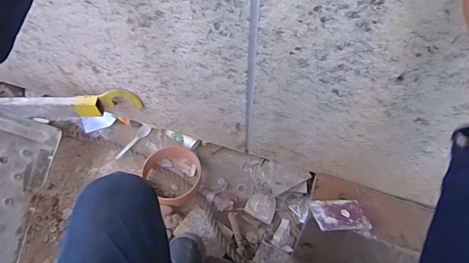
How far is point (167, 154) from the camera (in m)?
0.927
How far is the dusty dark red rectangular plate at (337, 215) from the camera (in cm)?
75.9
